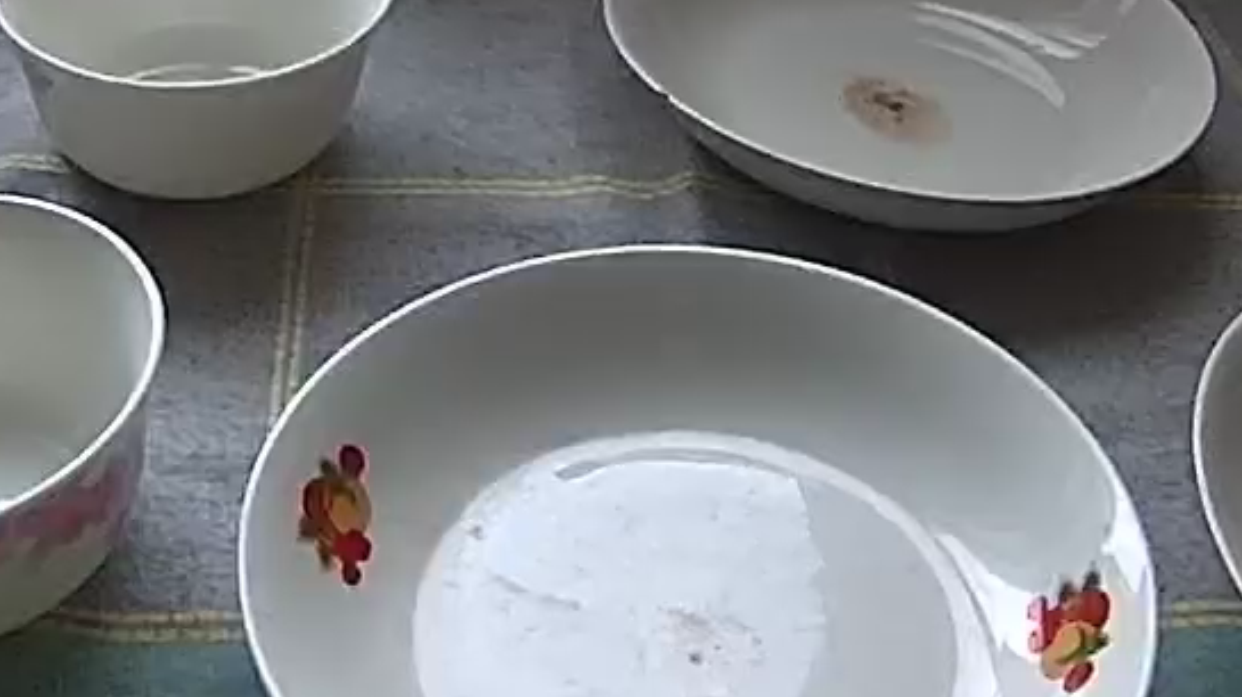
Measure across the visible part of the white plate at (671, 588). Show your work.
Real size ≈ 17.3 cm
Edge pixels: (242, 597), (1151, 597)
Size in the image = 1151 - 242 = 909 px
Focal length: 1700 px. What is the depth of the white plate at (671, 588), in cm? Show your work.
Distance = focal length · real size / size in the image = 1700 · 17.3 / 909 = 32.4 cm
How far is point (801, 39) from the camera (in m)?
0.513
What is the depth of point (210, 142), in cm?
41.7
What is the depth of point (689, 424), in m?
0.376
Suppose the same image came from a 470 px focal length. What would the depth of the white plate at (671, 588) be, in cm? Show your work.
Distance = focal length · real size / size in the image = 470 · 17.3 / 909 = 8.9 cm
